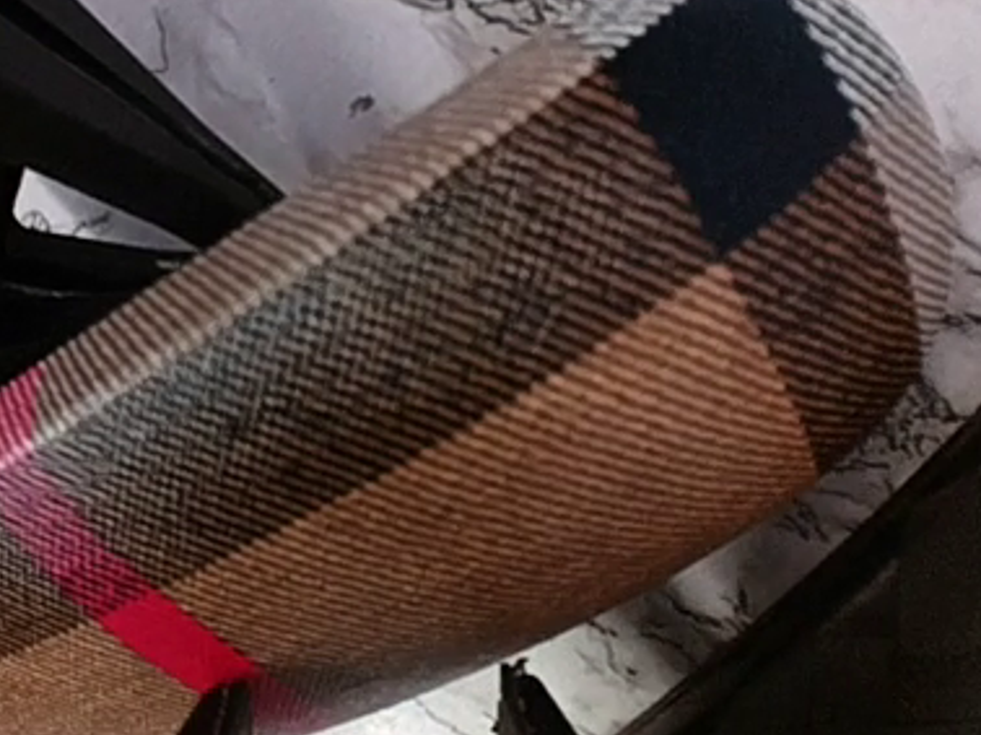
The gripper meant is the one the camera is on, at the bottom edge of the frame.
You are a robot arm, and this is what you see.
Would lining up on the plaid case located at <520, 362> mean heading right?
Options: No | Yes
Yes
